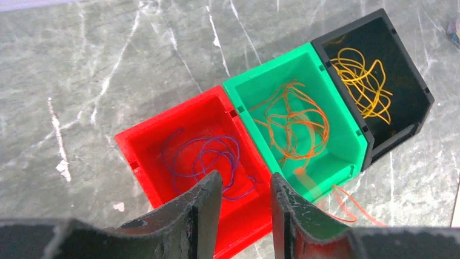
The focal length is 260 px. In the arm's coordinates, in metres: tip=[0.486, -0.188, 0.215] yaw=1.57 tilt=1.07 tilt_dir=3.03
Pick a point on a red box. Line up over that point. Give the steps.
Red box: at (206, 116)
Going straight down, the gripper lands at: (219, 183)
Error right in the picture ≈ -0.021 m
Error up in the picture ≈ 0.084 m
Picture right, in the arm's axes = (cos(yaw), sin(yaw)) = (cos(1.57), sin(1.57)) = (0.001, 1.000)
Picture up, in the arm's axes = (-sin(yaw), cos(yaw)) = (-1.000, 0.001)
Move = error right × picture right + error up × picture up = -0.021 × (0.001, 1.000) + 0.084 × (-1.000, 0.001) = (-0.084, -0.021) m
Target = tip + move = (0.486, -0.188) + (-0.084, -0.021) = (0.402, -0.209) m
Distance to move = √((-0.084)² + (-0.021)²) = 0.087 m
Lined up before moving (within 0.02 m)? 0.087 ≥ 0.02, so no
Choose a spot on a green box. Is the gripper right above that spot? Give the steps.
Green box: at (334, 166)
Going straight down, the gripper lands at: (219, 183)
Error right in the picture ≈ 0.151 m
Error up in the picture ≈ 0.025 m
Picture right, in the arm's axes = (cos(yaw), sin(yaw)) = (cos(1.57), sin(1.57)) = (0.001, 1.000)
Picture up, in the arm's axes = (-sin(yaw), cos(yaw)) = (-1.000, 0.001)
Move = error right × picture right + error up × picture up = 0.151 × (0.001, 1.000) + 0.025 × (-1.000, 0.001) = (-0.025, 0.151) m
Target = tip + move = (0.486, -0.188) + (-0.025, 0.151) = (0.461, -0.037) m
Distance to move = √((-0.025)² + 0.151²) = 0.153 m
Lined up (within 0.02 m)? 0.153 ≥ 0.02, so no
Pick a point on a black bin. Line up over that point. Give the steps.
Black bin: at (370, 36)
Going straight down, the gripper lands at: (219, 183)
Error right in the picture ≈ 0.199 m
Error up in the picture ≈ 0.207 m
Picture right, in the arm's axes = (cos(yaw), sin(yaw)) = (cos(1.57), sin(1.57)) = (0.001, 1.000)
Picture up, in the arm's axes = (-sin(yaw), cos(yaw)) = (-1.000, 0.001)
Move = error right × picture right + error up × picture up = 0.199 × (0.001, 1.000) + 0.207 × (-1.000, 0.001) = (-0.207, 0.199) m
Target = tip + move = (0.486, -0.188) + (-0.207, 0.199) = (0.279, 0.011) m
Distance to move = √((-0.207)² + 0.199²) = 0.287 m
Lined up before moving (within 0.02 m)? 0.287 ≥ 0.02, so no
